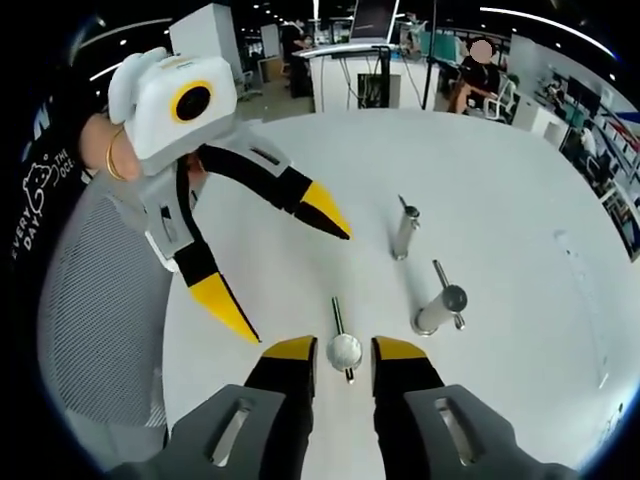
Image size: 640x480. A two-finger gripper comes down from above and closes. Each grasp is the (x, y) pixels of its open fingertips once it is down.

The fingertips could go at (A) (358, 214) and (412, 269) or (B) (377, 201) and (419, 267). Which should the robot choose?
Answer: B

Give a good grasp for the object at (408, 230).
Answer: [[373, 240], [425, 221]]

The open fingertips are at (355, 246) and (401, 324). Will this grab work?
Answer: No

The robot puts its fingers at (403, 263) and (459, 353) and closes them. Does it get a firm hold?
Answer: Yes

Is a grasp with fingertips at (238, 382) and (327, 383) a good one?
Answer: No

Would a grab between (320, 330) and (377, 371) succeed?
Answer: Yes

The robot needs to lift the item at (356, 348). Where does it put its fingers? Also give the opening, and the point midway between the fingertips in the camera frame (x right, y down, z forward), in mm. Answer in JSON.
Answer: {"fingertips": [[314, 361], [375, 349]], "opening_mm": 41, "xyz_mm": [7, 75, 126]}

